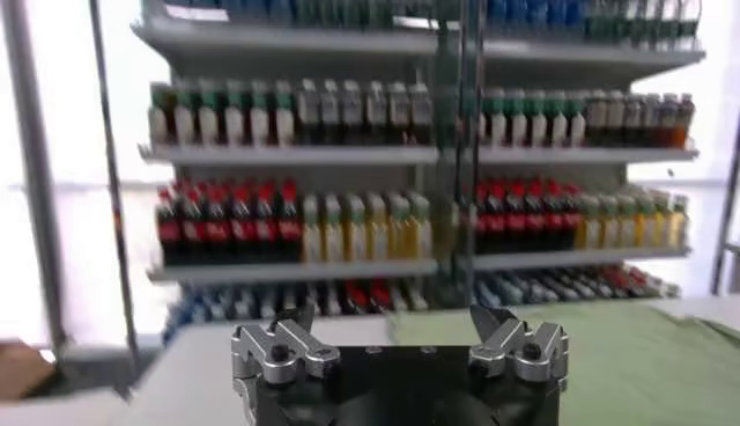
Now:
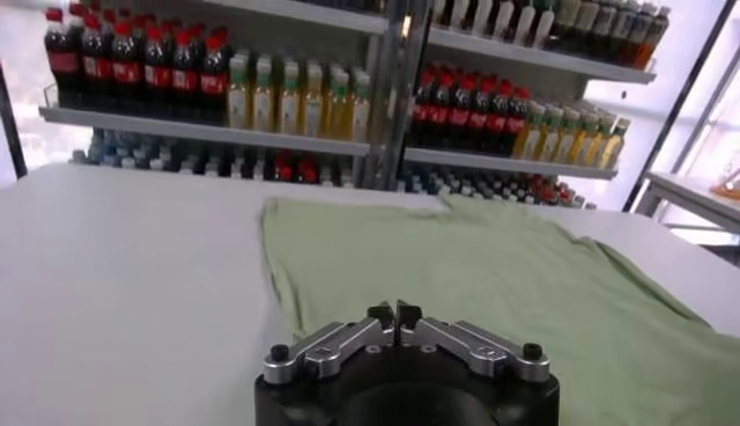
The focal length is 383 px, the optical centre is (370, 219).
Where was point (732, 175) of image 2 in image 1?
out of view
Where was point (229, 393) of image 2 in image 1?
out of view
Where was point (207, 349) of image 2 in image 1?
out of view
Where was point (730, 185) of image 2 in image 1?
out of view
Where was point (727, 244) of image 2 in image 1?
out of view
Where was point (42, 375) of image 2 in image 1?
out of view
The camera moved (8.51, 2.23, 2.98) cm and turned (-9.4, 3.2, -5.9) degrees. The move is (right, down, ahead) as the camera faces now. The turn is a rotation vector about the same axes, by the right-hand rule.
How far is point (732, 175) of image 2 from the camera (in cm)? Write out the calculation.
Match in image 1: out of view, so can't triangulate
Depth ≈ 115.8 cm
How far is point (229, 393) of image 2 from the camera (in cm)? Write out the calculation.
Match in image 1: out of view, so can't triangulate
Depth ≈ 30.1 cm
